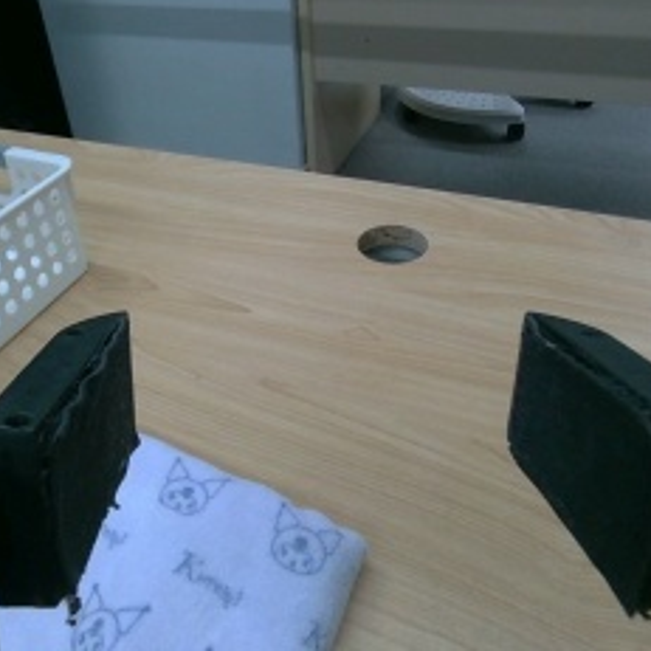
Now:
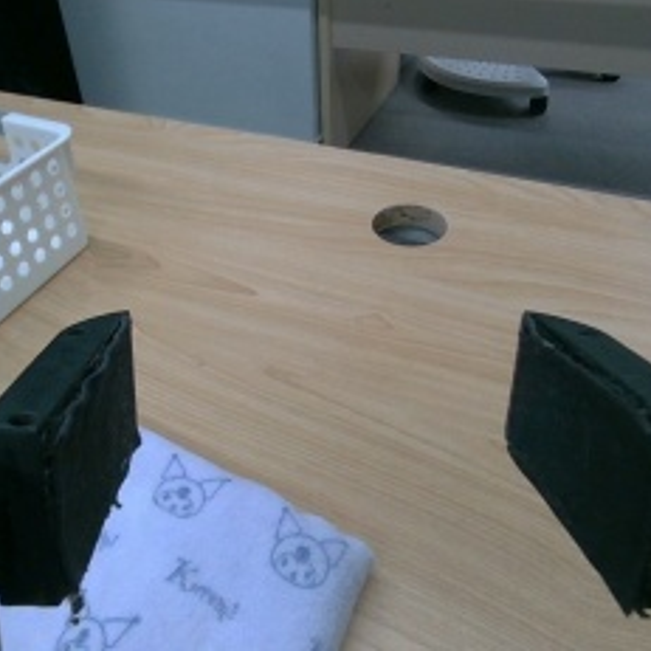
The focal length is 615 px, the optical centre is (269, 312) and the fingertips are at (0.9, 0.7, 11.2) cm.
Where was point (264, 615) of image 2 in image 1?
[267, 600]
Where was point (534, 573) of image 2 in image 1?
[516, 558]
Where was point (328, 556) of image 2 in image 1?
[324, 545]
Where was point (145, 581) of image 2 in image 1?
[154, 574]
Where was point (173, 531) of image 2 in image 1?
[179, 527]
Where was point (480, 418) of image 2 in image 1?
[465, 420]
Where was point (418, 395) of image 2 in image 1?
[405, 400]
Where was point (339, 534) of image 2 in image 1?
[334, 526]
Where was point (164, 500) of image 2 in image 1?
[170, 499]
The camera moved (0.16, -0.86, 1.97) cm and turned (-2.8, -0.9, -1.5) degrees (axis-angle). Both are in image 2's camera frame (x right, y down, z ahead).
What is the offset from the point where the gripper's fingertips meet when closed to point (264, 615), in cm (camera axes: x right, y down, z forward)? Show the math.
Same point in image 1: (267, 600)
Lens distortion: small
Corrected for the turn = (267, 600) rotated by (2.8, 0.9, 1.5) degrees = (270, 564)
Shift in y = 564 - 615 = -51 px
Pixels from centre = 564 - 312 = 252 px
Depth = (focal length * move down - pixels from centre * move ahead) / shift = (615 * (-0.86) - 252 * 1.97) / (-51) = (-528.9 - 496.44) / (-51) = -1025.34 / (-51) = 20.1 cm
Right of the camera = (x - centre x) * depth / focal length = (264 - 269) * 20.1 / 615 = -0.2 cm
Down from the camera = (y - centre y) * depth / focal length = (615 - 312) * 20.1 / 615 = 9.9 cm
Offset = (right, down, depth) - fingertips = (-0.2, 9.9, 20.1) - (0.9, 0.7, 11.2) = (-1.1, 9.2, 8.9) cm
Between the fingers? no
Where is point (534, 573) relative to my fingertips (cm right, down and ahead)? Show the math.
Same point in image 1: (516, 558)
Lens distortion: small
Corrected for the turn = (516, 558) rotated by (2.8, 0.9, 1.5) degrees = (517, 532)
Shift in y = 532 - 573 = -41 px
Pixels from centre = 532 - 312 = 220 px
Depth = (focal length * move down - pixels from centre * move ahead) / shift = (615 * (-0.86) - 220 * 1.97) / (-41) = (-528.9 - 433.4) / (-41) = -962.3 / (-41) = 23.5 cm
Right of the camera = (x - centre x) * depth / focal length = (534 - 269) * 23.5 / 615 = 10.1 cm
Down from the camera = (y - centre y) * depth / focal length = (573 - 312) * 23.5 / 615 = 10.0 cm
Offset = (right, down, depth) - fingertips = (10.1, 10.0, 23.5) - (0.9, 0.7, 11.2) = (9.2, 9.3, 12.3) cm
Between the fingers? no
